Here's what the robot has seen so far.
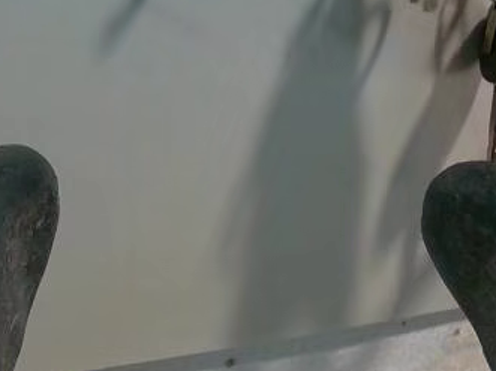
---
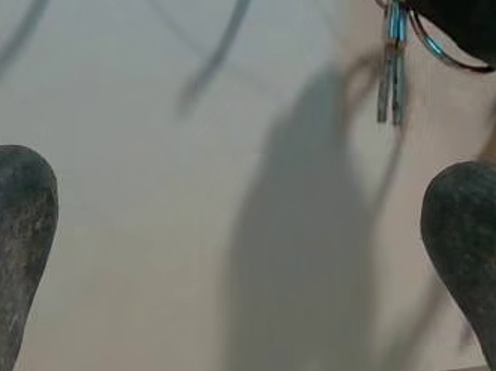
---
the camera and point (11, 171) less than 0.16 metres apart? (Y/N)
Y
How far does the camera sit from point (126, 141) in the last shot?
0.199 metres
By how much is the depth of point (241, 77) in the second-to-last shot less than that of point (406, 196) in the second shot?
0.043 metres
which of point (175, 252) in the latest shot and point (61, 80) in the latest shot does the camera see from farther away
point (175, 252) in the latest shot
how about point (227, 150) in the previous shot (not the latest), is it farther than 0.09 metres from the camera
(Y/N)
Y
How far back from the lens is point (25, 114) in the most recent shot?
0.184 metres
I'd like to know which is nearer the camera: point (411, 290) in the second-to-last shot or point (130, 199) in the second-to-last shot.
point (130, 199) in the second-to-last shot
